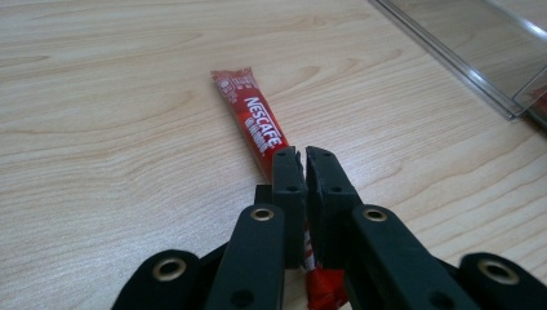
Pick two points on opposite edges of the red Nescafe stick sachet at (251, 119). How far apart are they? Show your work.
True size ≈ 1.7 cm
Edge pixels: (240, 126), (270, 110)
Apparent size = sqrt((270 - 240)^2 + (126 - 110)^2) = 34 px
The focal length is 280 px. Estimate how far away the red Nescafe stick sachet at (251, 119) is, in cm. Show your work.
Depth = focal length * true size / apparent size = 280 * 1.7 / 34 = 14.0 cm
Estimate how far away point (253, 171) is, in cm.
14.2
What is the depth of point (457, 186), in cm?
15.4
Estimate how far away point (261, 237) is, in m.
0.062
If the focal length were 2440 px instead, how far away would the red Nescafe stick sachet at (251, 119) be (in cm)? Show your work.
Depth = focal length * true size / apparent size = 2440 * 1.7 / 34 = 122.0 cm
